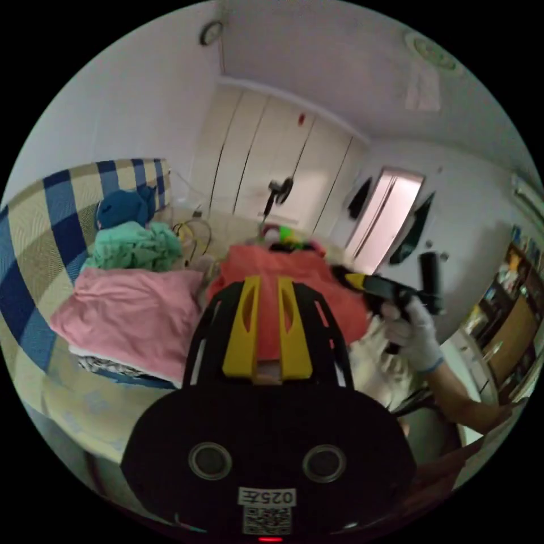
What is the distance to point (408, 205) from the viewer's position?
175.3 cm

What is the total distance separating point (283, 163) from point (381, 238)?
2.018 metres

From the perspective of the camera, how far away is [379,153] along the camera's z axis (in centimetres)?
194.8

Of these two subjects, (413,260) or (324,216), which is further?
(324,216)

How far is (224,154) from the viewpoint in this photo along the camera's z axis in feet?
5.905

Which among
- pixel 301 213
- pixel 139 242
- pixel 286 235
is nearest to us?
pixel 139 242

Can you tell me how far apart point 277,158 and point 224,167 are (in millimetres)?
819

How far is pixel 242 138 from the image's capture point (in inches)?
67.59

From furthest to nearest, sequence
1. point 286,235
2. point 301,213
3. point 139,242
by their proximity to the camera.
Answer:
point 301,213 → point 286,235 → point 139,242

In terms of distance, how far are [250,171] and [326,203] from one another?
5.017 ft

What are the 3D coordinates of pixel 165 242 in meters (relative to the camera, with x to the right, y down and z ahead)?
(-0.481, -0.153, 0.587)

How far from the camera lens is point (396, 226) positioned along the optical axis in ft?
6.568

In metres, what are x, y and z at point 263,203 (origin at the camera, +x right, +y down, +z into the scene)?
(-0.195, -1.235, 2.481)

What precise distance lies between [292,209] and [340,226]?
1.073m

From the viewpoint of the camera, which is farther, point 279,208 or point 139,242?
point 279,208

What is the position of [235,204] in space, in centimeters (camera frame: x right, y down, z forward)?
(-64.2, -117.9, 234.8)

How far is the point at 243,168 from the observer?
2011mm

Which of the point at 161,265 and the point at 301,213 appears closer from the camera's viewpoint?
the point at 161,265

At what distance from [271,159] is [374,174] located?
1.834 m

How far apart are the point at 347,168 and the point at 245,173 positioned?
1.867 m

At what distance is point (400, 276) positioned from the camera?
6.225 feet

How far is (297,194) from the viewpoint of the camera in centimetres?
253.1

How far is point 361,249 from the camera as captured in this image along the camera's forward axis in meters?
2.672
